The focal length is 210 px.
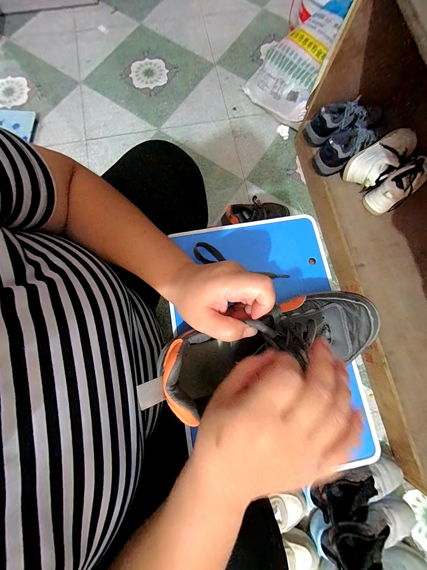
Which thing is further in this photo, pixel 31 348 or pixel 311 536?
pixel 311 536

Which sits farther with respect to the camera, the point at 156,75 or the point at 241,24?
the point at 241,24

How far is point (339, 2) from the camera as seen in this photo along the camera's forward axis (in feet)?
2.05

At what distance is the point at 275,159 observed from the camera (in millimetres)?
846

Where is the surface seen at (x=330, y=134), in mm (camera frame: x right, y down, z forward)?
(392, -504, 684)

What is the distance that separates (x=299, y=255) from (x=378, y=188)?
1.875 ft

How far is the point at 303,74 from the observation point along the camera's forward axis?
2.292 feet

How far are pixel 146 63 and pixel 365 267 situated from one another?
1.26m

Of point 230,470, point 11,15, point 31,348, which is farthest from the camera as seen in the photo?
point 11,15

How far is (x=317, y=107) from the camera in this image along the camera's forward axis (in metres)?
0.71

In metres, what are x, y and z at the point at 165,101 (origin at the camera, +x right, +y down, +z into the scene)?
(-0.212, -0.808, 0.900)

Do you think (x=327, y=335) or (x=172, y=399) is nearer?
(x=172, y=399)

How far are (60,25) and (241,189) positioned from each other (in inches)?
42.20

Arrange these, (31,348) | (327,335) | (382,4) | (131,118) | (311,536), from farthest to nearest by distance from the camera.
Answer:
(131,118), (311,536), (382,4), (327,335), (31,348)

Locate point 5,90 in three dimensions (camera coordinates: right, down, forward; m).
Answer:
(-0.914, -0.857, 0.905)

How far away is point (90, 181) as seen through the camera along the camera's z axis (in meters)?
0.25

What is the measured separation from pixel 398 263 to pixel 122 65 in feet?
4.51

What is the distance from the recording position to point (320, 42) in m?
0.66

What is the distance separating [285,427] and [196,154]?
0.93 meters

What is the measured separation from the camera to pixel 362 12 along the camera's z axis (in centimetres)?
49.5

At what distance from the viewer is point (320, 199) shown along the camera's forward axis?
2.537 feet

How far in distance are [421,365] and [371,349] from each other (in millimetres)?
125

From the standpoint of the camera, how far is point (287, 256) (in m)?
0.31
